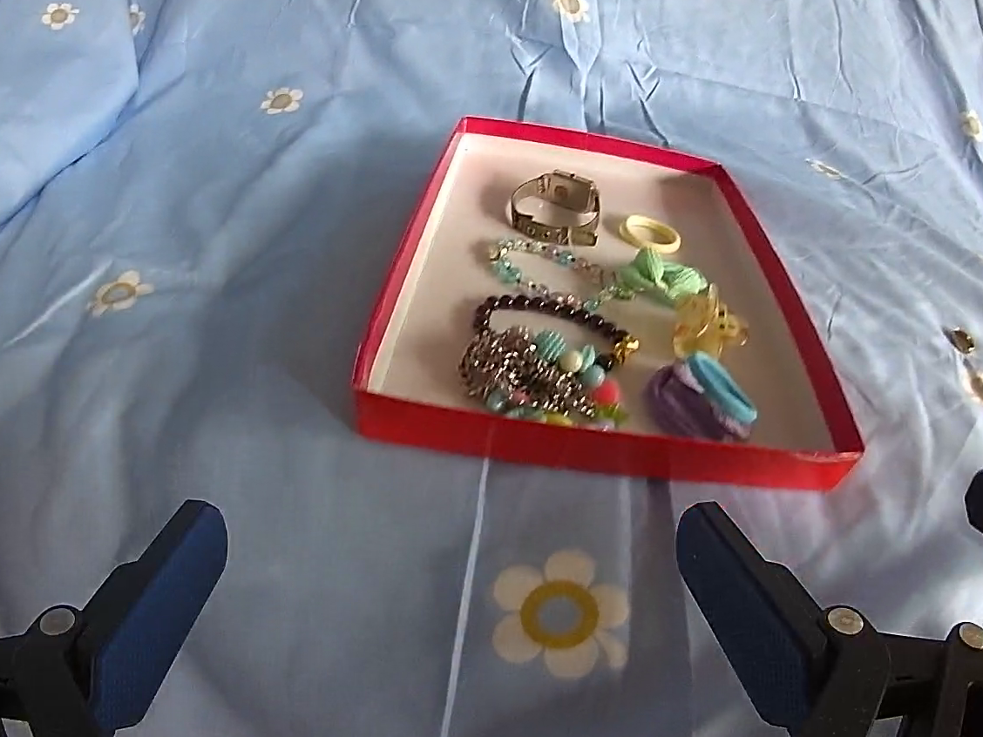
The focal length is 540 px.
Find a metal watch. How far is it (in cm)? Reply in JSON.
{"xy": [554, 205], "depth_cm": 34.7}
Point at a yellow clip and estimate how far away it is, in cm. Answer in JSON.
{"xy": [708, 323], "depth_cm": 23.0}
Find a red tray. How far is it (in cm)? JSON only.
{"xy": [382, 301], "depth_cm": 22.1}
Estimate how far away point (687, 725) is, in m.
0.123
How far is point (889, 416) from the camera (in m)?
0.208
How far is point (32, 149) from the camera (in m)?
0.404
